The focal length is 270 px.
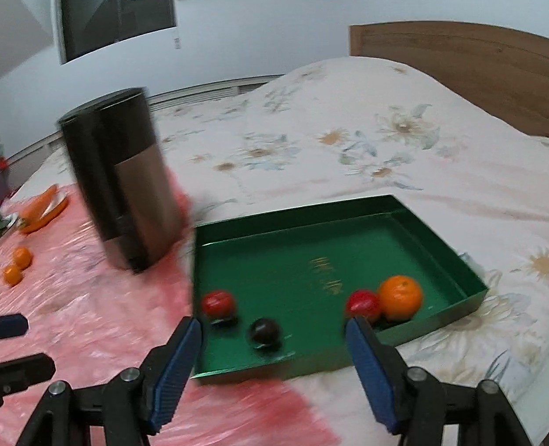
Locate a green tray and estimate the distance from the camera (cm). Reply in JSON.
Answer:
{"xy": [303, 368], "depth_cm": 19.2}

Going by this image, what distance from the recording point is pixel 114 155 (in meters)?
0.264

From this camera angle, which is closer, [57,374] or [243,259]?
[57,374]

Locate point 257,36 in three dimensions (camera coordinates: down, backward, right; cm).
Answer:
(-140.8, -167.3, -12.6)

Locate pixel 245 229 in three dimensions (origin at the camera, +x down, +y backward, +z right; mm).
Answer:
(9, -370, -39)

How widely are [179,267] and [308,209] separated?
0.627 feet

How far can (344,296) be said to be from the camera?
10.64 inches

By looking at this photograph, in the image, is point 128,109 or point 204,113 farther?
point 204,113

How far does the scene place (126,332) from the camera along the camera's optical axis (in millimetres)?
234

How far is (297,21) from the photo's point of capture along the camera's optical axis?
5.448ft

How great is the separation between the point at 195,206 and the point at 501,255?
1.603 feet

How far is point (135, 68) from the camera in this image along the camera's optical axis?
156.0 cm

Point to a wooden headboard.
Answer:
[501,69]

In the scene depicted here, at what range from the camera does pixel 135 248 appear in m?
0.332

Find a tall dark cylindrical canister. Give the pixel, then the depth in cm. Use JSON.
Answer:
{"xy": [123, 183], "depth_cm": 29.2}

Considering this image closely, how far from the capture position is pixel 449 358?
0.178m

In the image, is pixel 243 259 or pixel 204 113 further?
pixel 204 113

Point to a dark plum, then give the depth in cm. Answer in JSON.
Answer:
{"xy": [265, 331], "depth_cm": 21.4}

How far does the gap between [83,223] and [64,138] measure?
0.318 m

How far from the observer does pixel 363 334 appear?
0.095m

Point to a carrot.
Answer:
(37, 204)

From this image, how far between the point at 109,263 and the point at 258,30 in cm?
199.6
